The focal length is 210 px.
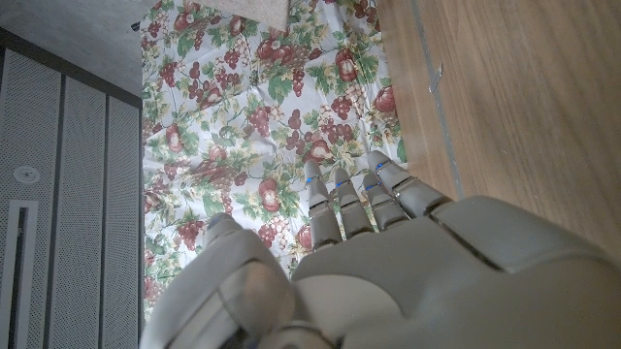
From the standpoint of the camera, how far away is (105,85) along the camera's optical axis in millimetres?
1277

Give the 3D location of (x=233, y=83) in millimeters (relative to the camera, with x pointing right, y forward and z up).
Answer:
(-262, 721, 313)

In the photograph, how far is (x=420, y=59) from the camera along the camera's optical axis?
1.130 ft

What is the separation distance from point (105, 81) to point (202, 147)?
113.3 centimetres

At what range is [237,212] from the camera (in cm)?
65.7

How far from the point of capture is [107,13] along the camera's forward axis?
0.926 meters

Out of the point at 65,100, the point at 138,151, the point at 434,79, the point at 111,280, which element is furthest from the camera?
the point at 138,151

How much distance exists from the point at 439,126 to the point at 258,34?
0.661 m

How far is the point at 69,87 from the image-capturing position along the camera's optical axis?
1125mm

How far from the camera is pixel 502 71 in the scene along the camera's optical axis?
174mm

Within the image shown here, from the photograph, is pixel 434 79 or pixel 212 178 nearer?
pixel 434 79

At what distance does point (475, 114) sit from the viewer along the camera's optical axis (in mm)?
221

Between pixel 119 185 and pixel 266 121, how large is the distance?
4.002 feet

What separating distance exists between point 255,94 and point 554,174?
27.06 inches

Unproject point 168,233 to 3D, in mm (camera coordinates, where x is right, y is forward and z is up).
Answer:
(-466, 700, -143)

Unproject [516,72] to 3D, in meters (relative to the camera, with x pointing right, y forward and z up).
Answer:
(0.152, 0.159, 0.077)

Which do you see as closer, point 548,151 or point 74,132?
point 548,151

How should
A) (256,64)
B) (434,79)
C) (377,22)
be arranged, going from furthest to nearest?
(256,64), (377,22), (434,79)

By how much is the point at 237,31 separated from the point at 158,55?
341 millimetres

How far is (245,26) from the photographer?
730 mm

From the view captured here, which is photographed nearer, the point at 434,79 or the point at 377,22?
the point at 434,79

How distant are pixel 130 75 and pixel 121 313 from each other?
1.281m

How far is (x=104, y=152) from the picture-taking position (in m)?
1.254
